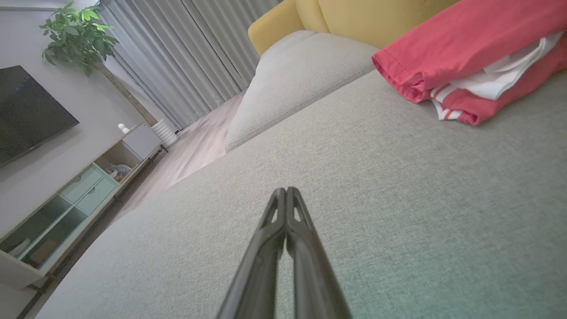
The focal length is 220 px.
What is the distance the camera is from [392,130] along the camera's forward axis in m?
0.22

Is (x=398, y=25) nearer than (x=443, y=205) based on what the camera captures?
No

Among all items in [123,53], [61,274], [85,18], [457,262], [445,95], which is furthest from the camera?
[123,53]

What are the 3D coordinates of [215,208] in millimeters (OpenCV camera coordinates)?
(-90, 42, 288)

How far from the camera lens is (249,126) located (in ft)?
2.10

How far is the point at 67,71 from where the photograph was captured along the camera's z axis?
8.103 ft

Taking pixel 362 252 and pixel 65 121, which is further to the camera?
pixel 65 121

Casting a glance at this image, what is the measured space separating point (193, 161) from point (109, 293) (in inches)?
72.97

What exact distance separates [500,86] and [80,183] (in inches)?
101.58

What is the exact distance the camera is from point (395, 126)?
22.5 cm

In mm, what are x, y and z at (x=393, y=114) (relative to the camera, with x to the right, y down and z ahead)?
(122, -70, 241)

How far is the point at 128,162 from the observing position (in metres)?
2.56

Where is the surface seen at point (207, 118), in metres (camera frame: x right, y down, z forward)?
(-1.162, -0.881, 3.301)

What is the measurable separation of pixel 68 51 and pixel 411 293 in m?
3.79

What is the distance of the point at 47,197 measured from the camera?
161.2 centimetres

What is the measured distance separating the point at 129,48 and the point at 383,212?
14.373 ft

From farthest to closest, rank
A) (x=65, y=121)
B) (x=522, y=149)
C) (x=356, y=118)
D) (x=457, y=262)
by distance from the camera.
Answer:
(x=65, y=121), (x=356, y=118), (x=522, y=149), (x=457, y=262)

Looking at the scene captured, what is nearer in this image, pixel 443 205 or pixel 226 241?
pixel 443 205

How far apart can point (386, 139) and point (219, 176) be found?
0.26 m

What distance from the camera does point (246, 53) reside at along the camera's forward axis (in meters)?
3.29

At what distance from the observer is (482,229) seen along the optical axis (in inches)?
4.97

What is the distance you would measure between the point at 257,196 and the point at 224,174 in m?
0.12

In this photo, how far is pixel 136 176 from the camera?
9.423 feet
